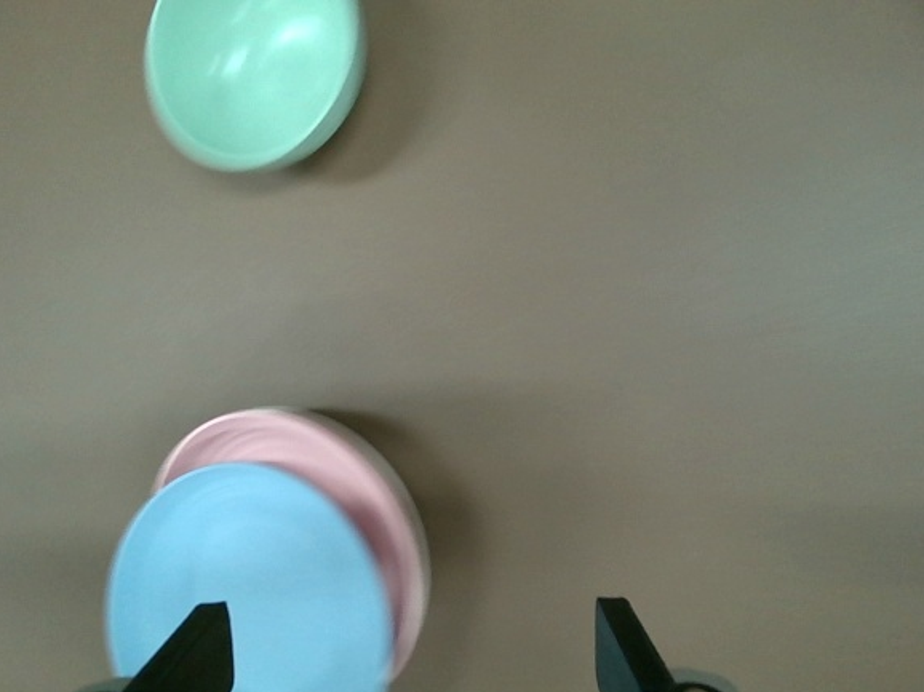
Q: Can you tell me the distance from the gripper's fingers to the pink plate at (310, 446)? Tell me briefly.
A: 20.7 cm from the fingertips.
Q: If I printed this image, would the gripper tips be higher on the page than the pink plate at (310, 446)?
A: No.
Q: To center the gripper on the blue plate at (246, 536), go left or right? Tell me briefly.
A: Left, as far as I can tell.
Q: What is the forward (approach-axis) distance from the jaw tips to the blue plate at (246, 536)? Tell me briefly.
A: 17.4 cm in the pointing direction.
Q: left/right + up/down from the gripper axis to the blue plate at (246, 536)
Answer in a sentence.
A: It's 10.2 cm to the left and 4.4 cm down in the gripper's frame.
